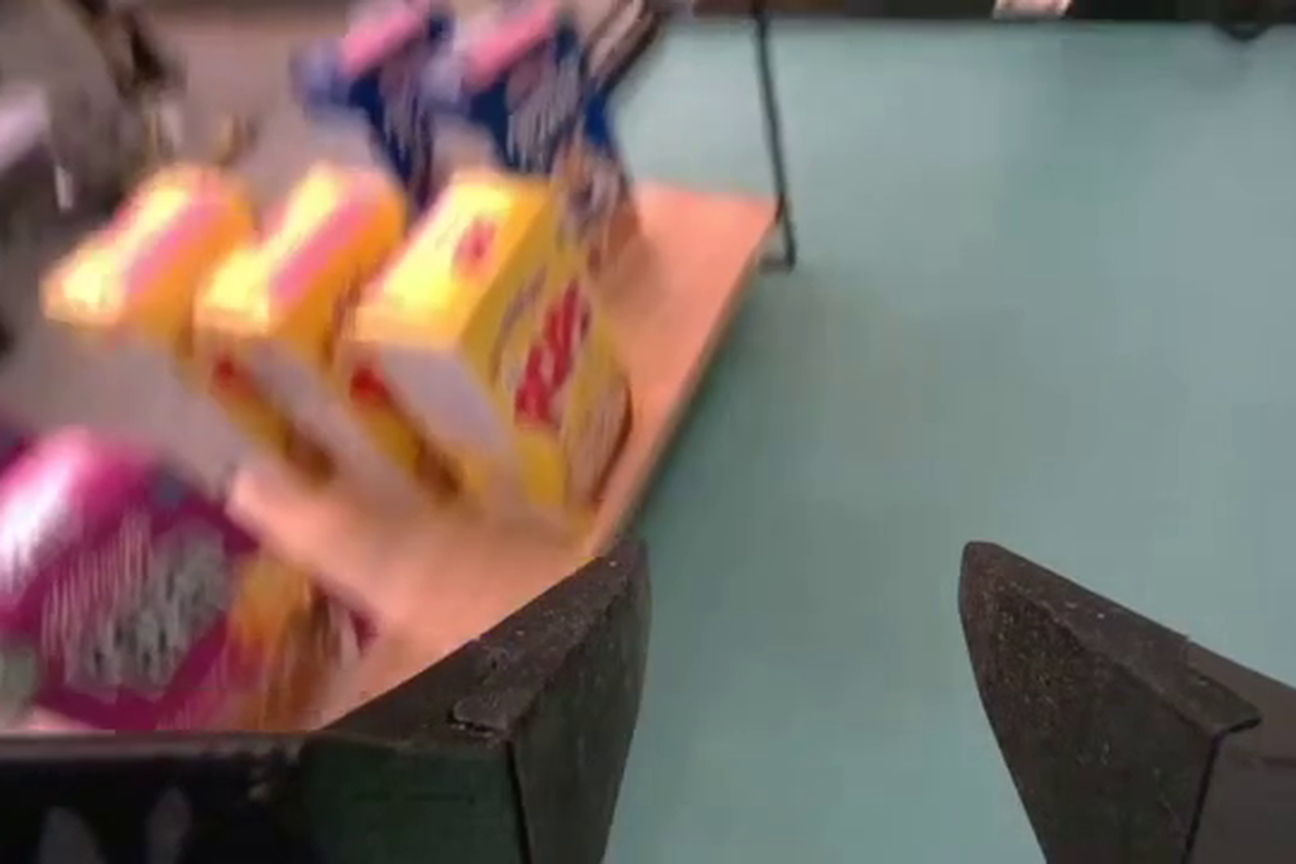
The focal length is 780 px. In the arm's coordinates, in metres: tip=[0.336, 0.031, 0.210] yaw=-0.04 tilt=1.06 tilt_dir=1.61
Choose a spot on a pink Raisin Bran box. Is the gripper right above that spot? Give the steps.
Pink Raisin Bran box: at (145, 625)
Going straight down, the gripper lands: below the picture
Offset right in the picture ~ -0.196 m
Offset up in the picture ~ 0.048 m
Picture right, in the arm's axes = (cos(yaw), sin(yaw)) = (cos(-0.04), sin(-0.04)) = (0.999, -0.040)
Picture up, in the arm's axes = (-sin(yaw), cos(yaw)) = (0.040, 0.999)
Move = offset right * picture right + offset up * picture up = -0.196 * (0.999, -0.040) + 0.048 * (0.040, 0.999) = (-0.194, 0.056) m
Target = tip + move = (0.336, 0.031) + (-0.194, 0.056) = (0.142, 0.087) m
Length of the move = sqrt((-0.194)**2 + 0.056**2) = 0.202 m
Lined up (within 0.02 m)? 0.202 >= 0.02, so no
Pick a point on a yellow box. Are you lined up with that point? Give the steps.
Yellow box: at (476, 322)
Going straight down, the gripper lands: below the picture
Offset right in the picture ~ -0.095 m
Offset up in the picture ~ 0.120 m
Picture right, in the arm's axes = (cos(yaw), sin(yaw)) = (cos(-0.04), sin(-0.04)) = (0.999, -0.040)
Picture up, in the arm's axes = (-sin(yaw), cos(yaw)) = (0.040, 0.999)
Move = offset right * picture right + offset up * picture up = -0.095 * (0.999, -0.040) + 0.120 * (0.040, 0.999) = (-0.090, 0.124) m
Target = tip + move = (0.336, 0.031) + (-0.090, 0.124) = (0.246, 0.155) m
Length of the move = sqrt((-0.090)**2 + 0.124**2) = 0.153 m
Lined up (within 0.02 m)? 0.153 >= 0.02, so no
